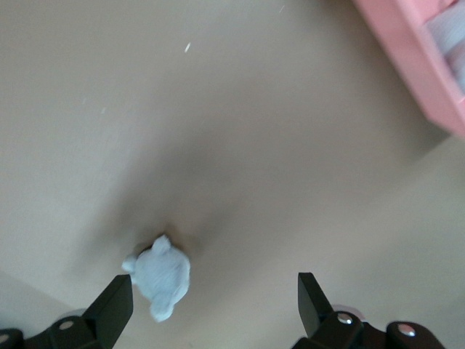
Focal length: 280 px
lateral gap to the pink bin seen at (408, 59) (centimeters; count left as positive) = -19.7
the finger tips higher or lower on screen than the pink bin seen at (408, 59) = lower
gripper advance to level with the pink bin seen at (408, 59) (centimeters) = 14.9
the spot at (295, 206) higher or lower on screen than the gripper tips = higher
